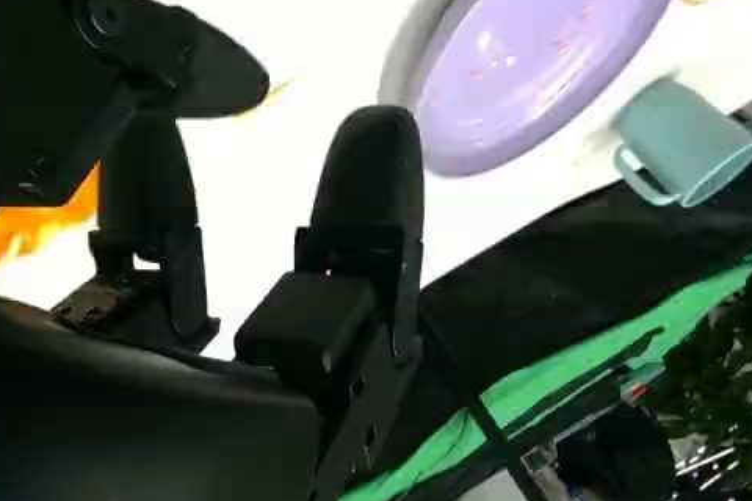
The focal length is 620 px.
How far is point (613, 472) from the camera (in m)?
3.05
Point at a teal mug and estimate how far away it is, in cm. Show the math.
Position in the image: (677, 140)
Edge pixels: (632, 189), (714, 107)
Span in pixels = sqrt((714 - 632)**2 + (189 - 107)**2) = 116 px
Actual span ~ 9.4 cm
Distance = focal length * actual span / span in pixels = 620 * 9.4 / 116 = 50.2 cm
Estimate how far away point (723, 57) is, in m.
0.57
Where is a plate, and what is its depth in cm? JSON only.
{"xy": [544, 22], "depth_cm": 36.9}
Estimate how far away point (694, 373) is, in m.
3.77
